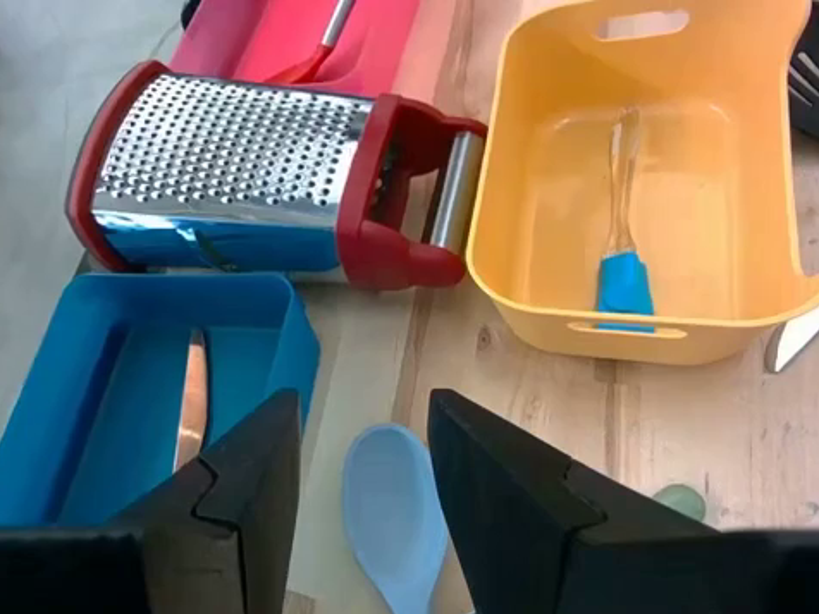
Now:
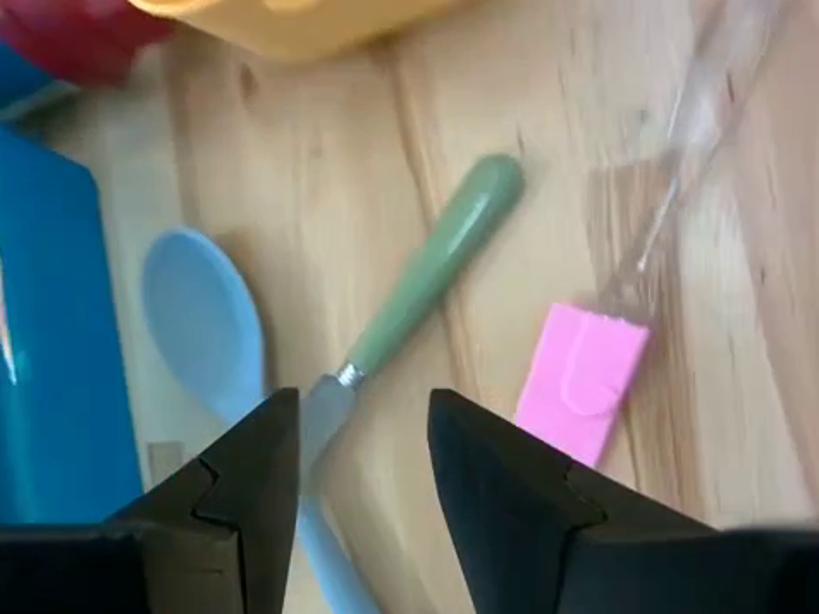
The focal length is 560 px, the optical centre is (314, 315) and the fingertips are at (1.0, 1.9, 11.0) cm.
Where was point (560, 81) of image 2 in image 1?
[748, 452]
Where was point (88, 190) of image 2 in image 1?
[316, 355]
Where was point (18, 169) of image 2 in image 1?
[292, 325]
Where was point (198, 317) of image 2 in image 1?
[390, 504]
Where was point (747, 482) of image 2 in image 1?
out of view
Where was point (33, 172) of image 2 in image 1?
[298, 333]
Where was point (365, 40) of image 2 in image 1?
[600, 358]
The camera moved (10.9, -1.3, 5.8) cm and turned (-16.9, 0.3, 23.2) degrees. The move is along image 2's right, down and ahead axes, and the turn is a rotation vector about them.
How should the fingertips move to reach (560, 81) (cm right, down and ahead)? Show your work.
Same point in image 1: (748, 452)
Lens distortion: small
With the camera's turn undone = (748, 452) rotated by (16.9, -0.3, -23.2) degrees = (737, 106)
Disparity in x = 737 − 560 = 177 px
Pixels from centre = 737 − 314 = 423 px
Depth = (focal length × move right − pixels from centre × move ahead) / disparity = (560 × 10.9 − 423 × 5.8) / 177 = (6104 − 2453.4) / 177 = 3650.6 / 177 = 20.6 cm
Right of the camera = (x − centre x) × depth / focal length = (560 − 314) × 20.6 / 560 = 9.0 cm
Down from the camera = (y − centre y) × depth / focal length = (81 − 315) × 20.6 / 560 = -8.6 cm
Offset = (right, down, depth) − fingertips = (9.0, -8.6, 20.6) − (1.0, 1.9, 11.0) = (8.0, -10.5, 9.6) cm
Would the fingertips close on that exact spot? no
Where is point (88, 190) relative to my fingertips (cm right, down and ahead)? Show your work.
Same point in image 1: (316, 355)
Lens distortion: small
With the camera's turn undone = (316, 355) rotated by (16.9, -0.3, -23.2) degrees = (295, 189)
Disparity in x = 295 − 88 = 207 px
Pixels from centre = 295 − 314 = -19 px
Depth = (focal length × move right − pixels from centre × move ahead) / disparity = (560 × 10.9 − (-19) × 5.8) / 207 = (6104 − (-110.2)) / 207 = 6214.2 / 207 = 30.0 cm
Right of the camera = (x − centre x) × depth / focal length = (88 − 314) × 30.0 / 560 = -12.1 cm
Down from the camera = (y − centre y) × depth / focal length = (190 − 315) × 30.0 / 560 = -6.7 cm
Offset = (right, down, depth) − fingertips = (-12.1, -6.7, 30.0) − (1.0, 1.9, 11.0) = (-13.1, -8.6, 19.0) cm
Would the fingertips close on that exact spot? no
